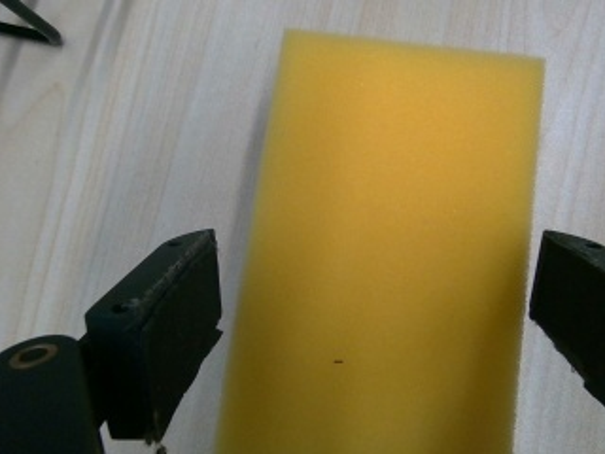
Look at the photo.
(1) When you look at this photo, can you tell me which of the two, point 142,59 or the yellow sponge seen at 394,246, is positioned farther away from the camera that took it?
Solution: Point 142,59
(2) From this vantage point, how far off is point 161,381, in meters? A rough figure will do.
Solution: 0.07 meters
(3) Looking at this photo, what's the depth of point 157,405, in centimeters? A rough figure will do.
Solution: 7 centimeters
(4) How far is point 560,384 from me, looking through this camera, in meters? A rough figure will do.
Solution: 0.12 meters
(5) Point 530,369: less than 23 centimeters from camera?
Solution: Yes
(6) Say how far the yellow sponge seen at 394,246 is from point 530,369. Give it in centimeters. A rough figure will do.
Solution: 7 centimeters
